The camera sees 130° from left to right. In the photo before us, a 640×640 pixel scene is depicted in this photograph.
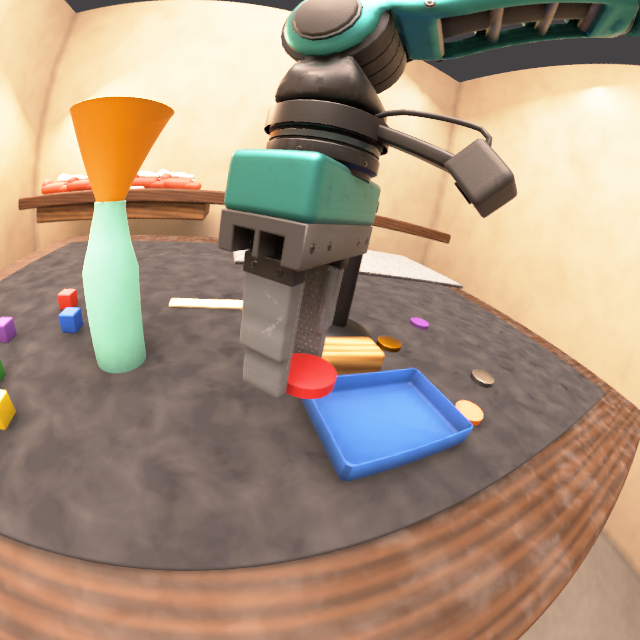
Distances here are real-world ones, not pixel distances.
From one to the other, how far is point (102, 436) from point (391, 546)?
26.0cm

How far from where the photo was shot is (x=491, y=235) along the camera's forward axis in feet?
4.939

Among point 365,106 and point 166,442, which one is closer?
point 365,106

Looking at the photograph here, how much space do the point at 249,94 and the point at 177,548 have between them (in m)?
1.873

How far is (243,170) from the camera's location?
0.359ft

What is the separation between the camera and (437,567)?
0.464 feet

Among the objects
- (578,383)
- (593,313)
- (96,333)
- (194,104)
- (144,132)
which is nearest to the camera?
(144,132)

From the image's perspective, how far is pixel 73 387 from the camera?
0.220 metres

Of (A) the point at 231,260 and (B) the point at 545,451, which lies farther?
(A) the point at 231,260

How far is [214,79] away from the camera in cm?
113.0

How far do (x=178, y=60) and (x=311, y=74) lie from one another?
1848mm

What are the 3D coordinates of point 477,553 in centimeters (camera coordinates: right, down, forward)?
(13.0, 19.2, 14.9)

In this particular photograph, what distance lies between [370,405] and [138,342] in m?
0.279

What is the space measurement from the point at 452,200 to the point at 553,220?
850 millimetres

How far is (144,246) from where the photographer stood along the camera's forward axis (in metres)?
0.800

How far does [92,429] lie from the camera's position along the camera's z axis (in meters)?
0.187

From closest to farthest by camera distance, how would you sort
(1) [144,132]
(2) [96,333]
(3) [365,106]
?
(3) [365,106], (1) [144,132], (2) [96,333]

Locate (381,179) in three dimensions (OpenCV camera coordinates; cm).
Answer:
(42.1, -96.3, 173.6)

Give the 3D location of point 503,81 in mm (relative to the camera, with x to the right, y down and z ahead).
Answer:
(1259, -1636, 1136)

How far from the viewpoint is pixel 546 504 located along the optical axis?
0.186m

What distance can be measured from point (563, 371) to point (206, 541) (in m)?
0.747

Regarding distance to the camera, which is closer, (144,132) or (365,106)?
(365,106)

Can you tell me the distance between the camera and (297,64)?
0.328 feet
